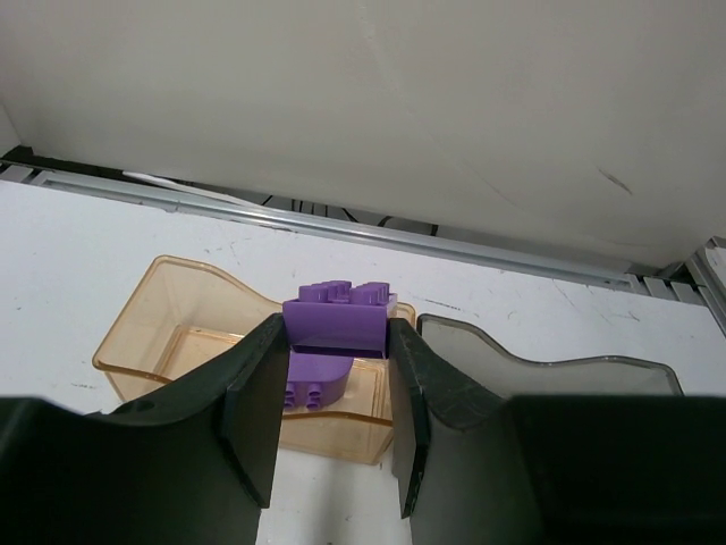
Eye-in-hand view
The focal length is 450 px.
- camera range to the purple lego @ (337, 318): 135 mm
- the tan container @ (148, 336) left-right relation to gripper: left
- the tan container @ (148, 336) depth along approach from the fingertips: 57 mm
